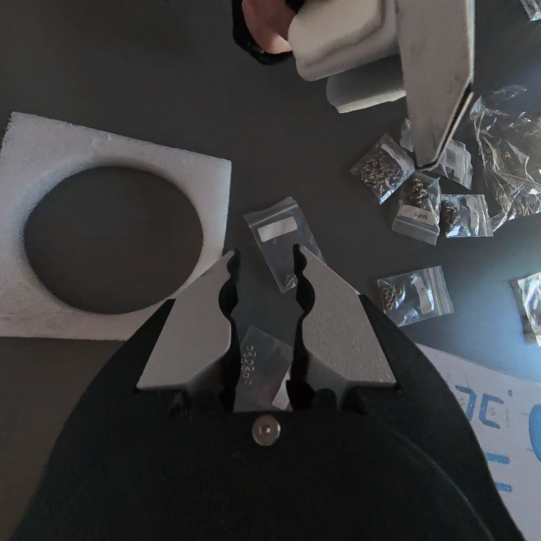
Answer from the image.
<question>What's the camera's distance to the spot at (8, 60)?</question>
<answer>Roughly 136 mm from the viewpoint.</answer>
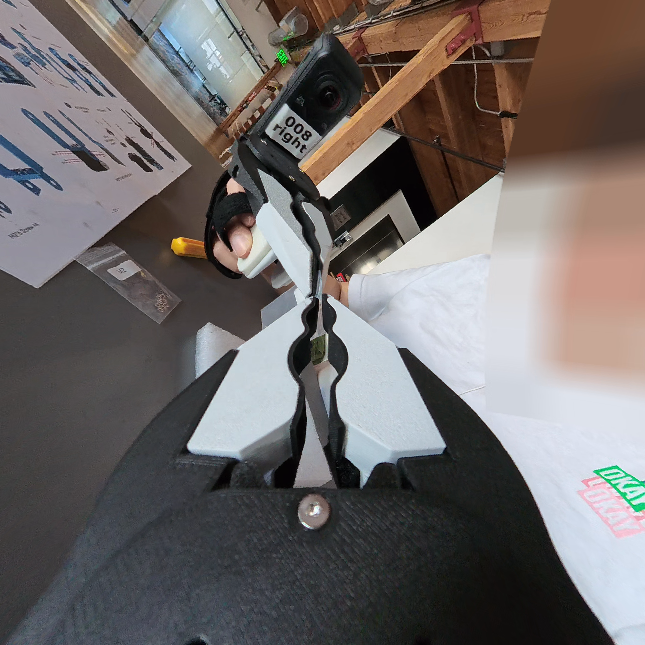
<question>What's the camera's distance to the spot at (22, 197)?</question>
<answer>Roughly 161 mm from the viewpoint.</answer>
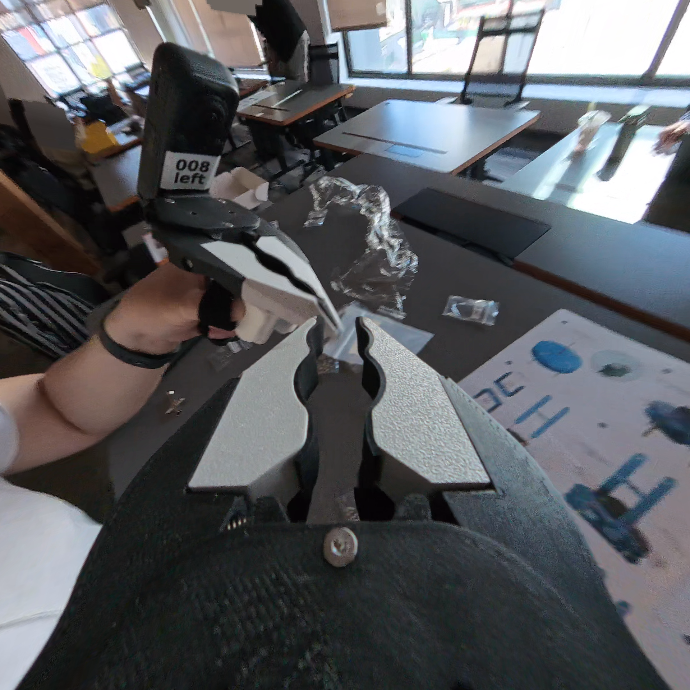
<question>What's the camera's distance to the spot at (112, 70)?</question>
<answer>Roughly 4745 mm from the viewpoint.</answer>
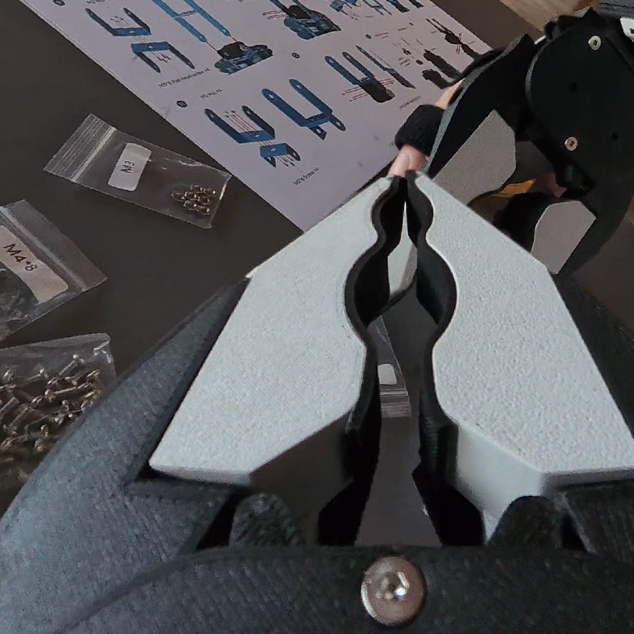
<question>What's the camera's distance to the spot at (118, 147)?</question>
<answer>Roughly 237 mm from the viewpoint.</answer>
